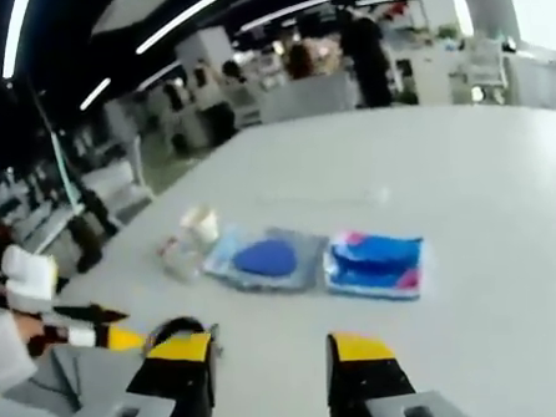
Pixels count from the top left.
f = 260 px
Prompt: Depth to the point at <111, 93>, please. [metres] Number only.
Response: 3.67

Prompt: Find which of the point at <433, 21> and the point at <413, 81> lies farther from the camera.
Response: point at <433, 21>

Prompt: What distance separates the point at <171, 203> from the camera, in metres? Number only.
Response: 0.78

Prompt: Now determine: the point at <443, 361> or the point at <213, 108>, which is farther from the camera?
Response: point at <213, 108>

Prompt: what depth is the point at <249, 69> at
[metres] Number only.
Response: 3.06

